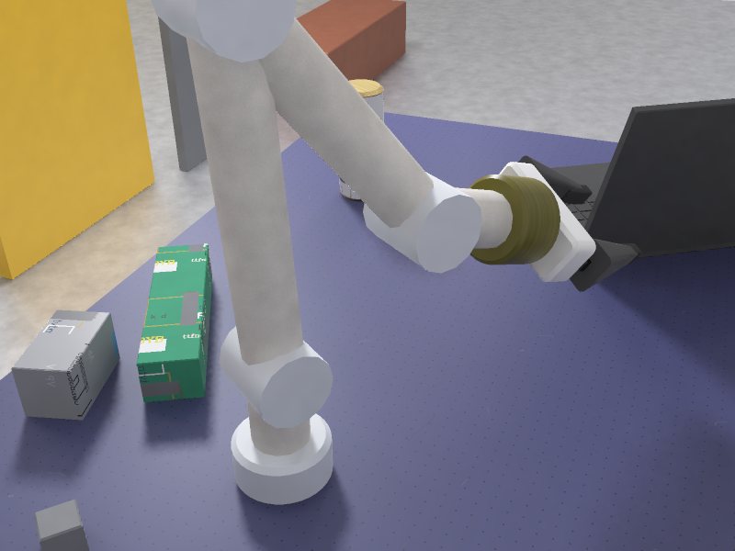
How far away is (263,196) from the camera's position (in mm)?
454

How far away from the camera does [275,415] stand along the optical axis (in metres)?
0.522

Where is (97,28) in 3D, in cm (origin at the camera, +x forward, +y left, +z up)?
(222.7, 73.6, 67.4)

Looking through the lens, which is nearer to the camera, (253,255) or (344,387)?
(253,255)

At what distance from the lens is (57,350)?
0.640m

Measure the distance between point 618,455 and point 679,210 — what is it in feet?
0.986

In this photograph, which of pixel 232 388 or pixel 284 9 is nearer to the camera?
pixel 284 9

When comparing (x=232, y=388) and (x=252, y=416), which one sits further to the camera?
(x=232, y=388)

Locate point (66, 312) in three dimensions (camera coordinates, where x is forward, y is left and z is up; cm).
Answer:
(68.5, 25.3, -3.1)

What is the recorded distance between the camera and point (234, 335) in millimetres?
542

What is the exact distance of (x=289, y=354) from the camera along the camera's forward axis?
1.690ft

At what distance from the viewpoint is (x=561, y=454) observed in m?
0.606

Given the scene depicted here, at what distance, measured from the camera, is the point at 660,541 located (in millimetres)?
536

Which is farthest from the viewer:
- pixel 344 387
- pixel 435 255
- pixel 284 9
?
pixel 344 387

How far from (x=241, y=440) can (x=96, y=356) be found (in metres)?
0.167

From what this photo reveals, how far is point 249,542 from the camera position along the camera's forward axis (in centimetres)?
53.9

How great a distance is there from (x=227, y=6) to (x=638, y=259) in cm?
58.9

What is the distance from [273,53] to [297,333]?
18.1cm

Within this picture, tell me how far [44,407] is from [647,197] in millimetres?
563

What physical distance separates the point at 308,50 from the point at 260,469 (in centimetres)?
28.0

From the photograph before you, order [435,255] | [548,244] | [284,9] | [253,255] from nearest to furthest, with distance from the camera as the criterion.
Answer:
1. [284,9]
2. [253,255]
3. [435,255]
4. [548,244]

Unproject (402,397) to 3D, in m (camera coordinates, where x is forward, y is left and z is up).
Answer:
(0.663, -0.029, -0.099)

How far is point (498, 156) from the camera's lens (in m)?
1.079
